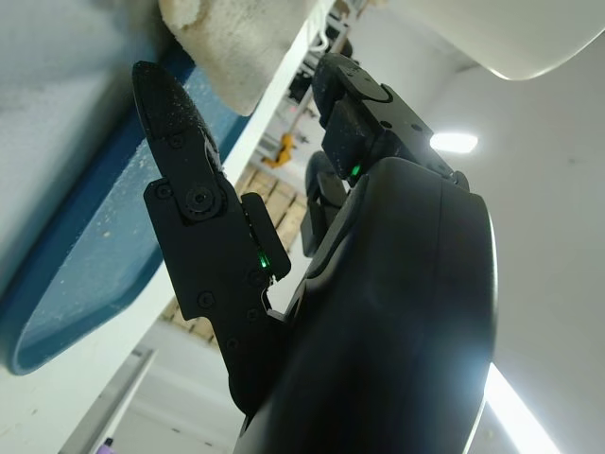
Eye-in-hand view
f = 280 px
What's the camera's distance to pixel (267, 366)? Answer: The z-distance from the camera to pixel (267, 366) is 6.8 cm.
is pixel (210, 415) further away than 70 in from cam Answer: Yep.
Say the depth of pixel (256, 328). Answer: The depth of pixel (256, 328) is 7.0 cm.
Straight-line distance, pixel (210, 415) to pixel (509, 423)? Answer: The actual distance between pixel (210, 415) and pixel (509, 423) is close to 296.4 cm.
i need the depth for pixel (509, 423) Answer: The camera sees pixel (509, 423) at a depth of 186.8 cm.
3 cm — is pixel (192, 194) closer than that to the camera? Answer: Nope.
